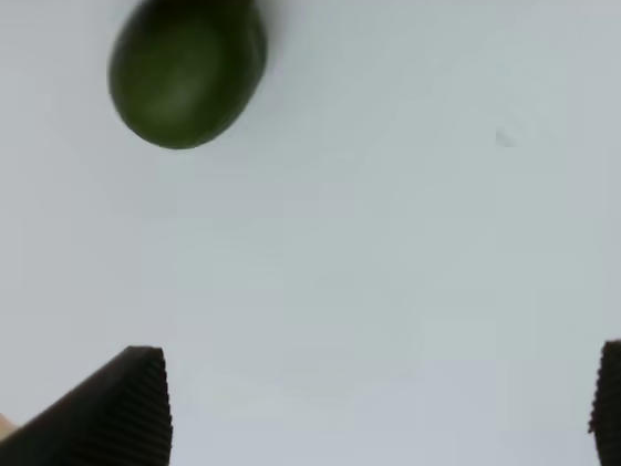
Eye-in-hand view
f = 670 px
The fruit near x=188, y=62 left of the gripper? Yes or no?
Yes
How much higher or lower than the tool line is the fruit near x=188, y=62, as seen by the wrist camera? Round it.
3cm up
how far forward along the tool axis is the fruit near x=188, y=62 relative to the finger tips
Round it.
14cm
